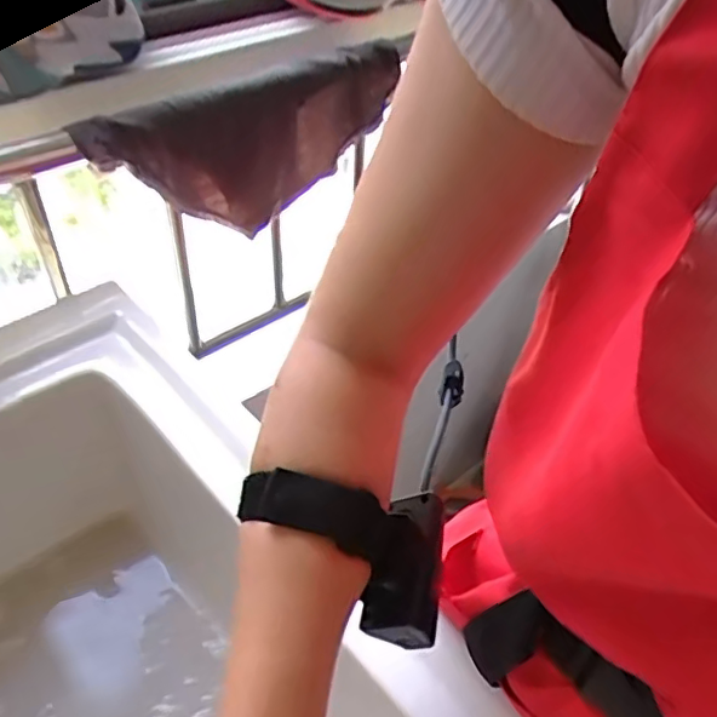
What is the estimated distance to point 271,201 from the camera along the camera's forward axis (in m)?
0.772

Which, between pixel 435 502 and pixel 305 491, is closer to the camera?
pixel 305 491

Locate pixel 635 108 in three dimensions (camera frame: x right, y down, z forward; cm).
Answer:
(7.7, -7.0, 19.2)

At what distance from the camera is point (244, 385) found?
0.893 meters

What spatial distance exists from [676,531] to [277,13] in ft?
2.444

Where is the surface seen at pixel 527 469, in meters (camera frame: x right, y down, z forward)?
(0.066, 0.043, 0.269)

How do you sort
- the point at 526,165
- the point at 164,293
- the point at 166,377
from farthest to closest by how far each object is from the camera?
the point at 164,293 → the point at 166,377 → the point at 526,165

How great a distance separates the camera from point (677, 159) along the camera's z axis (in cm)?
18.5

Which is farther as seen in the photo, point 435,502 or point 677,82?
point 435,502

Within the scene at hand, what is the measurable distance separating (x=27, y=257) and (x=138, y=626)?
0.395m

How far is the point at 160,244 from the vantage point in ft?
2.982

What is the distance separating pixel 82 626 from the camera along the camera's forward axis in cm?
55.2

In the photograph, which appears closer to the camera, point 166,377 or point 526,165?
point 526,165

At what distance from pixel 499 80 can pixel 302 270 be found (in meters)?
0.692

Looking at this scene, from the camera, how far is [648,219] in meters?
0.200

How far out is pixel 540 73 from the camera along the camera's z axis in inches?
8.60

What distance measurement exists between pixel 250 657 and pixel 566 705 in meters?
0.160

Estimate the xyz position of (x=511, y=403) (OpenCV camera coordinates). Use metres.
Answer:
(0.066, 0.019, 0.295)

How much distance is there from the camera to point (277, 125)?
2.398 feet

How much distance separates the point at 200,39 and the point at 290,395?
20.75 inches

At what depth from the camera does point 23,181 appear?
1.857 feet

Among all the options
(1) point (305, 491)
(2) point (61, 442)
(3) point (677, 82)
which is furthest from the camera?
(2) point (61, 442)

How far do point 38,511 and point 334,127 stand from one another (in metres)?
0.507
